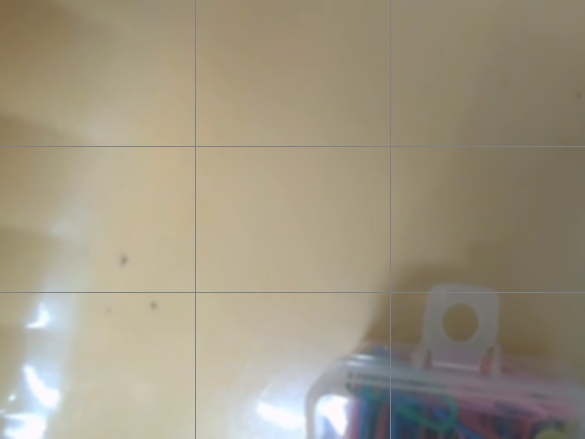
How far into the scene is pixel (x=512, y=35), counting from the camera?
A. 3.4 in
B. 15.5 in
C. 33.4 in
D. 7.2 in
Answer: A
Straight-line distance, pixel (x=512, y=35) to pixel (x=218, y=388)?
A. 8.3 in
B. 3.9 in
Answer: B
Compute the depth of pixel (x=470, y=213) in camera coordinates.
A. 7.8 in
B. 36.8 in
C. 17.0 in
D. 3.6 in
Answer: D
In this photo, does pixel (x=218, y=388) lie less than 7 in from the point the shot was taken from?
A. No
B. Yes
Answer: B
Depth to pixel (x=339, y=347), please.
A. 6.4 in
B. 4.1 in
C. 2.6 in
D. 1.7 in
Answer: B
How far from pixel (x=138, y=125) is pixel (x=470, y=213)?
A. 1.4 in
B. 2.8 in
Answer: B
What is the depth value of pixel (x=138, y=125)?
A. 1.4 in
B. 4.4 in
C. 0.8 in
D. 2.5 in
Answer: B
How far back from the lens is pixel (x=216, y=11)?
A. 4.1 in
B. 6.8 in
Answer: A
